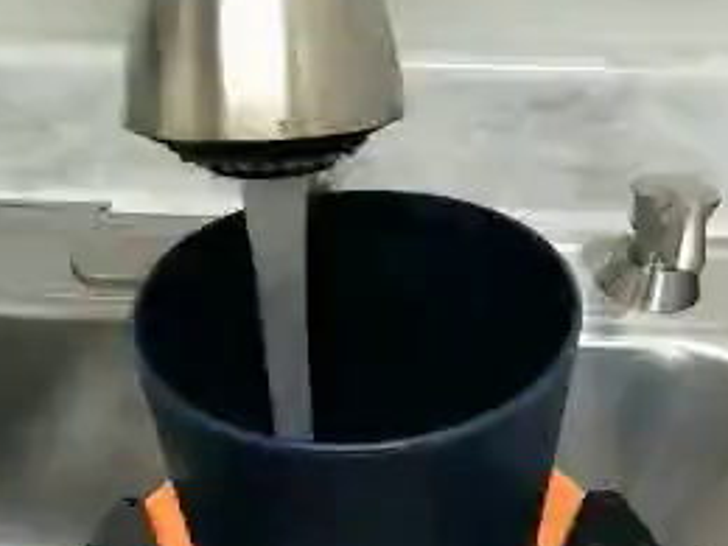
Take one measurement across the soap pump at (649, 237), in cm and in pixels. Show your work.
True size ≈ 6.7 cm
Endpoints: (634, 305), (664, 174)
Size in the image = √((664 − 634)² + (305 − 174)²) = 134 px
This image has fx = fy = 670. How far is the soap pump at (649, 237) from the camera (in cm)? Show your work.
Distance from the camera = focal length × true size ÷ size in the image = 670 × 6.7 ÷ 134 = 33.5 cm
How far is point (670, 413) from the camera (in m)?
0.335
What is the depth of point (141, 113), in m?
0.117
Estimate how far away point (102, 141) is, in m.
0.426
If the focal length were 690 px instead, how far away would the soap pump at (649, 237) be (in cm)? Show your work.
Distance from the camera = focal length × true size ÷ size in the image = 690 × 6.7 ÷ 134 = 34.5 cm
